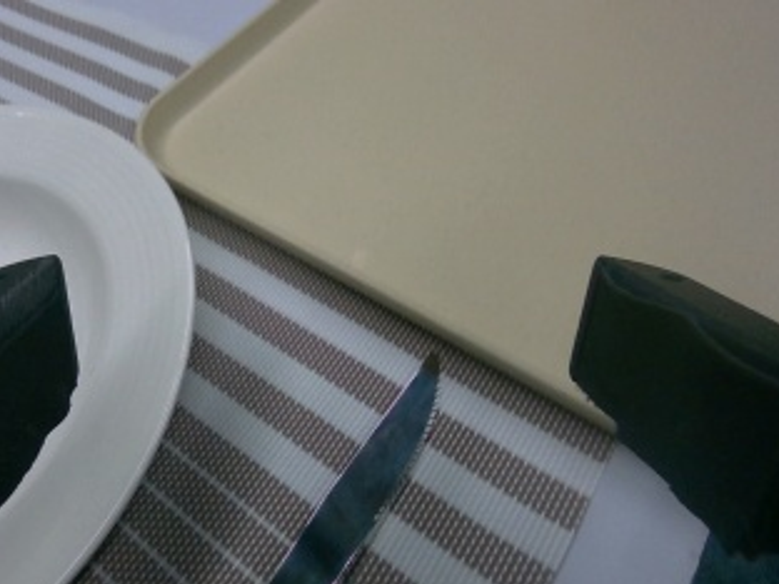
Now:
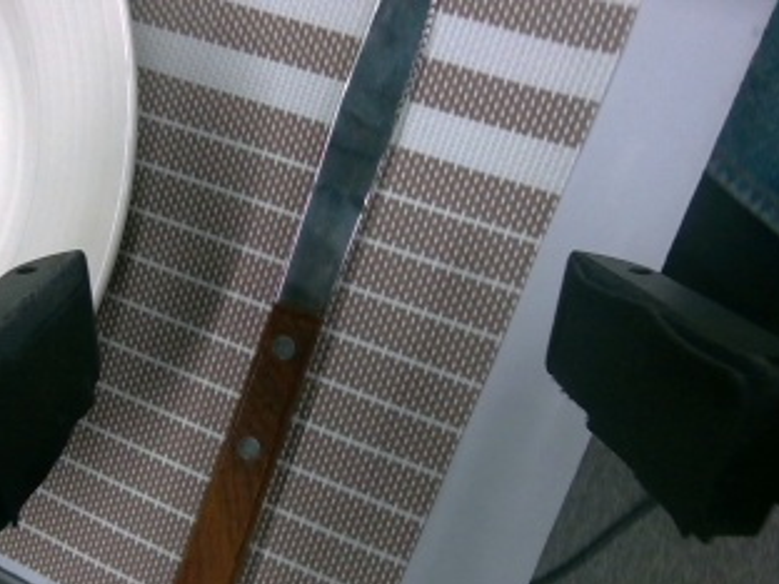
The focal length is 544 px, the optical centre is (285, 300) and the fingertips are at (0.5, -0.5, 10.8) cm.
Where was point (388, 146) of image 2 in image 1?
[360, 545]
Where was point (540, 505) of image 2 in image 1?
out of view
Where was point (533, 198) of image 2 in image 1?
out of view
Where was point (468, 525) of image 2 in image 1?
out of view
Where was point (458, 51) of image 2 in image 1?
[438, 481]
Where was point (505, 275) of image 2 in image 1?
out of view
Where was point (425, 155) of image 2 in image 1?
[392, 566]
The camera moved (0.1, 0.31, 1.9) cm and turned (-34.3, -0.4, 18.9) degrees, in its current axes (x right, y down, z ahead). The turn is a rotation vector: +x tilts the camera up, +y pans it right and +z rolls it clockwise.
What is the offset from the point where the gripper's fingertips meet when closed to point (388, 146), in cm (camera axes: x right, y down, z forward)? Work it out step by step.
Same point in image 1: (360, 545)
Lens distortion: small, but the shift is too small to rely on once the turn is undone
Estimated depth ≈ 13.6 cm
Right of the camera = (x - centre x) × depth / focal length = (388 - 285) × 13.6 / 544 = 2.6 cm
Down from the camera = (y - centre y) × depth / focal length = (146 - 300) × 13.6 / 544 = -3.9 cm
From the fingertips = (right, down, depth) - fingertips = (2.6, -3.9, 13.6) - (0.5, -0.5, 10.8) = (2.1, -3.4, 2.8) cm
Between the fingers? no
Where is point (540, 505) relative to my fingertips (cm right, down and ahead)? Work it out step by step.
Same point in image 1: out of view, so can't triangulate
Estimated depth ≈ 13.7 cm
Right of the camera = (x - centre x) × depth / focal length = (540 - 285) × 13.7 / 544 = 6.4 cm
Down from the camera = (y - centre y) × depth / focal length = (505 - 300) × 13.7 / 544 = 5.2 cm
From the fingertips = (right, down, depth) - fingertips = (6.4, 5.2, 13.7) - (0.5, -0.5, 10.8) = (5.9, 5.7, 2.9) cm
Between the fingers? no
